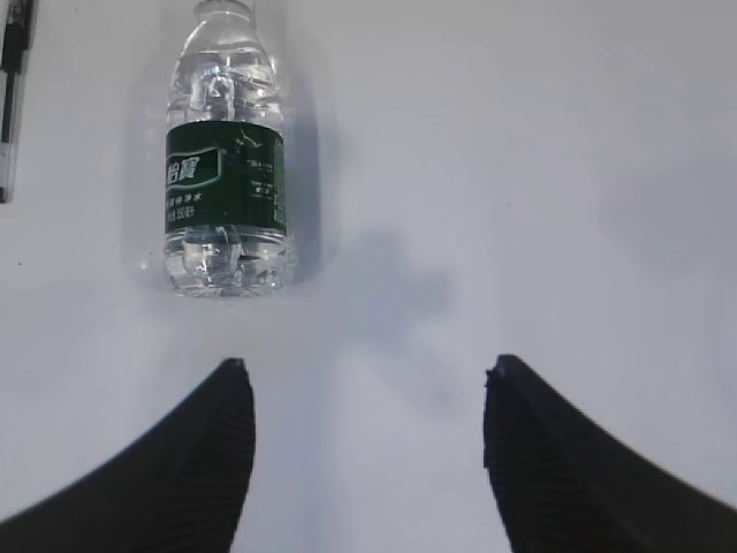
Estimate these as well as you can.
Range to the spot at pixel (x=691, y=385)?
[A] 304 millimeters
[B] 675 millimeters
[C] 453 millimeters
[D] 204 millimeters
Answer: A
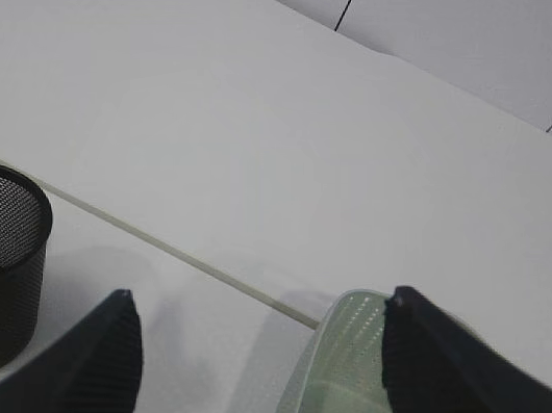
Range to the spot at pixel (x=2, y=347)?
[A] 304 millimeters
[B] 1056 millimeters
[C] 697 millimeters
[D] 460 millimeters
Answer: A
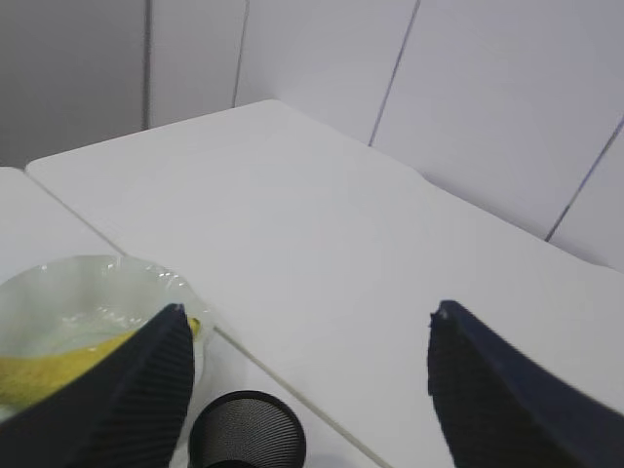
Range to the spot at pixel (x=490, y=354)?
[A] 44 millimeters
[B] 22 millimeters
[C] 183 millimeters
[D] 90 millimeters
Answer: D
